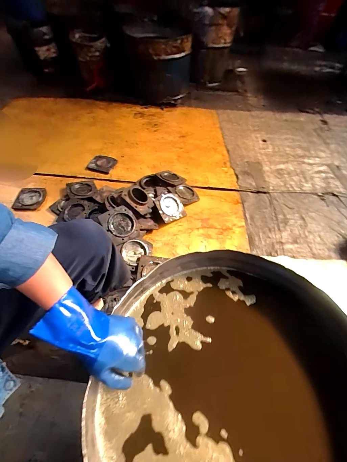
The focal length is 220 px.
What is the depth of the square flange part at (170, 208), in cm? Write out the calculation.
Opposite edges: (163, 194), (175, 221)
True size ≈ 17.0 cm
Size in pixels = sqrt((175 - 163)^2 + (221 - 194)^2) = 30 px
Distance from the camera = focal length * true size / size in pixels = 220 * 17.0 / 30 = 124.7 cm
